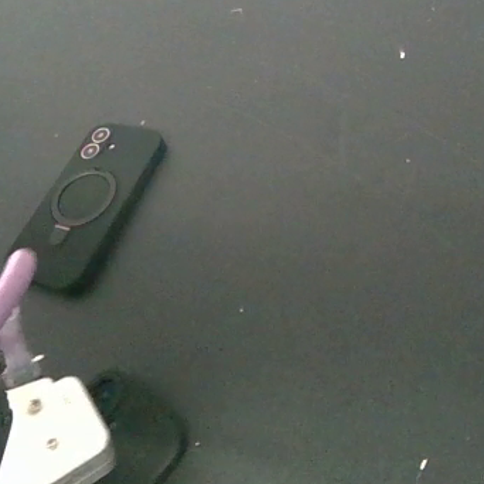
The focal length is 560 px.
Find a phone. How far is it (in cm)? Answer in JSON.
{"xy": [77, 222], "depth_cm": 42.1}
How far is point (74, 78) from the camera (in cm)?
54.9
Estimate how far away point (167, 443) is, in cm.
31.4
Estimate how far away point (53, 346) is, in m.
0.375
